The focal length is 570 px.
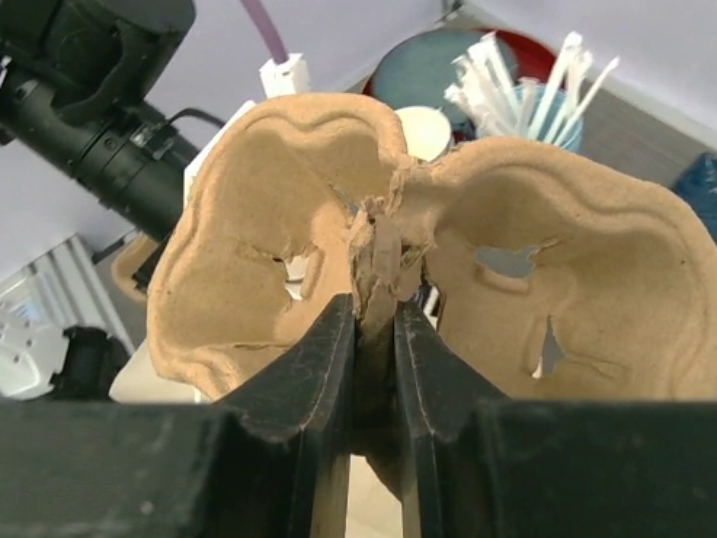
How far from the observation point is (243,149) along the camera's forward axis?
0.639ft

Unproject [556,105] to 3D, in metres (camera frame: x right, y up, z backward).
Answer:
(0.205, 0.170, -0.574)

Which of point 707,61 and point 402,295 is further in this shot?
point 707,61

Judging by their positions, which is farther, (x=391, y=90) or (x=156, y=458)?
(x=391, y=90)

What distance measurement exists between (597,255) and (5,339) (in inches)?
20.31

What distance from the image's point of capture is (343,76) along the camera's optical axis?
951 millimetres

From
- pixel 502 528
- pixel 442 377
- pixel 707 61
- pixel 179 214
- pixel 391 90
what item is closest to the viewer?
pixel 502 528

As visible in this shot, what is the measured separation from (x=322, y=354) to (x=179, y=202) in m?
0.23

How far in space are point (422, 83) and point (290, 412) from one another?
32.14 inches

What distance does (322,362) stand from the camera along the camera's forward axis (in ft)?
0.32

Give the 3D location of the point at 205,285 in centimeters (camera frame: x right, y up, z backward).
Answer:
(-5.2, -0.6, -19.9)

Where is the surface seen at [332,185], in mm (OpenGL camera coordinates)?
(-8, 27, -186)

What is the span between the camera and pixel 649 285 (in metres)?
0.16

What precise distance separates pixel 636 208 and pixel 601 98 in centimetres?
69.6

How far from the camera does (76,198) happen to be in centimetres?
81.9

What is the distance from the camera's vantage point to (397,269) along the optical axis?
5.13 inches

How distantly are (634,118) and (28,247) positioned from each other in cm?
85.6

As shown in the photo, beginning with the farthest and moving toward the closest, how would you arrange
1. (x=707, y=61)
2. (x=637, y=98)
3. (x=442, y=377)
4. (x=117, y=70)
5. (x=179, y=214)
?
(x=637, y=98), (x=707, y=61), (x=179, y=214), (x=117, y=70), (x=442, y=377)

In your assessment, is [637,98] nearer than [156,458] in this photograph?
No

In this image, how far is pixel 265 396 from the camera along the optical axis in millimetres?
83

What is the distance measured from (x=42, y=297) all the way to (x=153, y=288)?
714 millimetres

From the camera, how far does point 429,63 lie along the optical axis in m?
0.85

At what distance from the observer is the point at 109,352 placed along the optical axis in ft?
1.96
